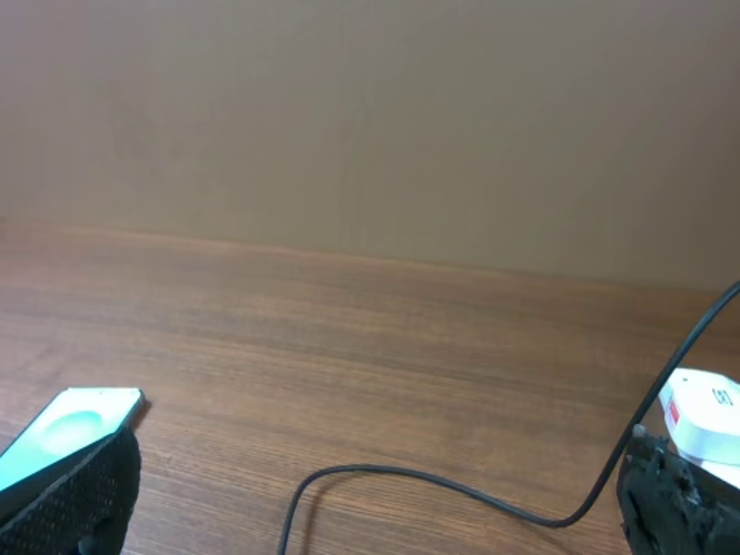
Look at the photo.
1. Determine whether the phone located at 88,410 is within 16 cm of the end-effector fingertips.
no
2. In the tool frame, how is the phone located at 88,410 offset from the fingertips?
left by 21.6 cm / down by 17.1 cm / forward by 21.8 cm
